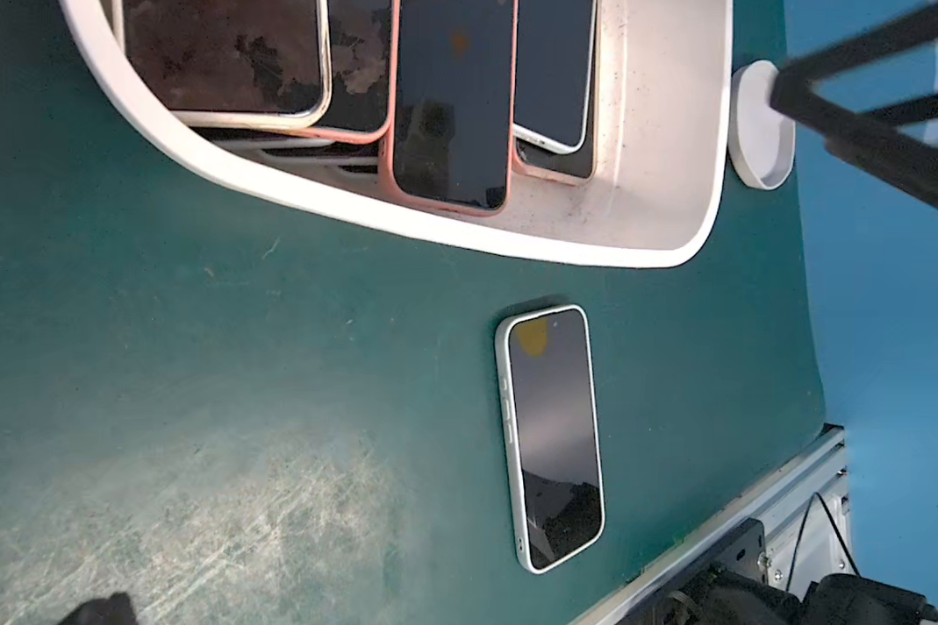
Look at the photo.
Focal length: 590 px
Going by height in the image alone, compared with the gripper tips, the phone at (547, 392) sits higher.
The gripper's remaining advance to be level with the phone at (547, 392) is 231 millimetres.
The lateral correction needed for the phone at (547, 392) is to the right.
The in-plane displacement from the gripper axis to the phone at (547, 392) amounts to 78 millimetres to the right and 141 millimetres down.
